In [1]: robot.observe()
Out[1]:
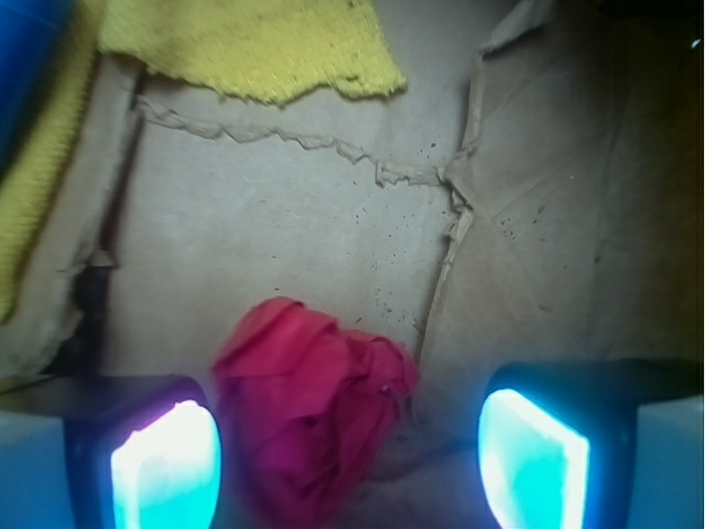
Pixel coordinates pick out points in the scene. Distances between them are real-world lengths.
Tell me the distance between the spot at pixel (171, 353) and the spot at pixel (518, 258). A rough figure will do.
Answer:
12 cm
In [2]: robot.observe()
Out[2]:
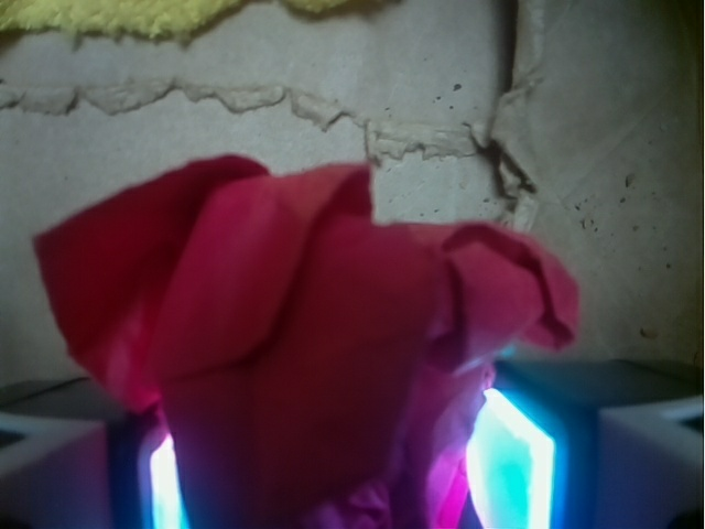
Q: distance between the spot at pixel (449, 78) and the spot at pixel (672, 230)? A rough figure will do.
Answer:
6 cm
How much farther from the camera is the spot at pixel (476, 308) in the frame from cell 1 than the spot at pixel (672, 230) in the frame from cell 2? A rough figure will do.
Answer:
4 cm
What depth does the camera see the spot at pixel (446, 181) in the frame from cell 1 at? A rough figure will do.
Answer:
12 cm
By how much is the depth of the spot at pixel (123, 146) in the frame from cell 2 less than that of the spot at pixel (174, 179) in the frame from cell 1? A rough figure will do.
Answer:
5 cm
